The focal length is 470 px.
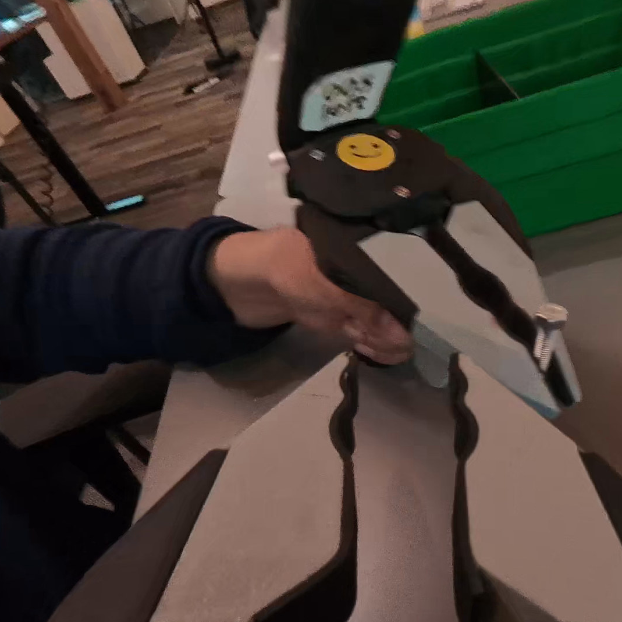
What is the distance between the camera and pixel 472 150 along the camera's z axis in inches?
12.26

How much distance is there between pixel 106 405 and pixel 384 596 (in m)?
0.377

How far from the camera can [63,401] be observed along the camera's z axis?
52.3 cm

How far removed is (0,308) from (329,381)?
345mm

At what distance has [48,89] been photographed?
603.5 centimetres

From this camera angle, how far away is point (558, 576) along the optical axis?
57mm

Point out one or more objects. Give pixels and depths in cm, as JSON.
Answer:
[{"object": "green divided bin", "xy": [573, 134], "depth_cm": 30.0}]

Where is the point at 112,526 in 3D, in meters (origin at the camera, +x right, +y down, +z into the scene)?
(-0.148, 0.170, 0.374)

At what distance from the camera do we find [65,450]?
0.517 m

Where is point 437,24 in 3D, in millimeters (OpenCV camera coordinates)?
(244, -499, 926)

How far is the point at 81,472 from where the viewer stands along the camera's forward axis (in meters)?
0.541

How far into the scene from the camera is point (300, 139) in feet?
0.782

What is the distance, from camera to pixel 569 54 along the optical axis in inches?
17.82

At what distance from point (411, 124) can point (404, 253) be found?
0.352 metres
